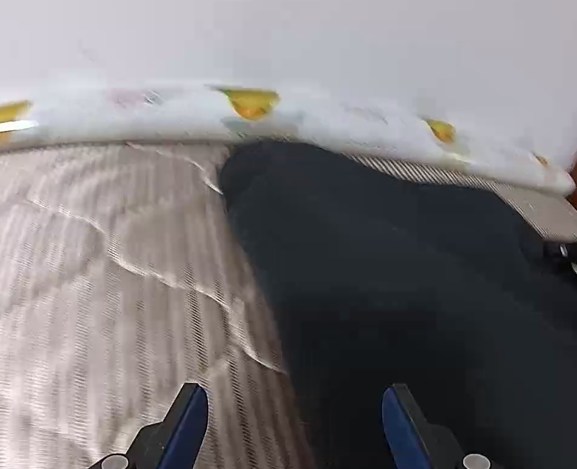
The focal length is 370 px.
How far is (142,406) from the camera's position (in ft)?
0.498

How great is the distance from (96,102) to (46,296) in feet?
0.640

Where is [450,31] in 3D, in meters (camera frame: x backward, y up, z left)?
(-0.381, 0.258, -0.193)

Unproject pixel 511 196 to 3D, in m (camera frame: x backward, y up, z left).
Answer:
(-0.453, 0.064, -0.307)

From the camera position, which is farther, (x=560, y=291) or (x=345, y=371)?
(x=560, y=291)

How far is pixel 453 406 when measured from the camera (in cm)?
13.7

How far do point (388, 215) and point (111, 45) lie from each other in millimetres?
297

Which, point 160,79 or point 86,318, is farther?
point 160,79

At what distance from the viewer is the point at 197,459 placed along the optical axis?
13.9 cm

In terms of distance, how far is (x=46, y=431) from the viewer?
128mm

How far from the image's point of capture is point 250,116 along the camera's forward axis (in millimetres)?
338

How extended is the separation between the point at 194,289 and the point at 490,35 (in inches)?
18.70

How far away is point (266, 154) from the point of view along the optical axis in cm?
28.0

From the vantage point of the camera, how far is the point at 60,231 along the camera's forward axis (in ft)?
0.729

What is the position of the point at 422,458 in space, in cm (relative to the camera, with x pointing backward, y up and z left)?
(-7.0, -5.0, -3.1)

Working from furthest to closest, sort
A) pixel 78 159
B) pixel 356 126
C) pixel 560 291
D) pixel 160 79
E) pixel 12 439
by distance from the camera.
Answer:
pixel 356 126
pixel 160 79
pixel 78 159
pixel 560 291
pixel 12 439

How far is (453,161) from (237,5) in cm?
30.7

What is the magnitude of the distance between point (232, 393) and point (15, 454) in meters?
0.115

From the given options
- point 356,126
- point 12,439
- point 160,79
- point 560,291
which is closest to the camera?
point 12,439

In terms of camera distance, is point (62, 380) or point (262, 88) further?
point (262, 88)

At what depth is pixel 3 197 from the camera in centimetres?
23.3

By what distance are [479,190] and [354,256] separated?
171mm

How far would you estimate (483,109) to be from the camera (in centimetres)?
46.9
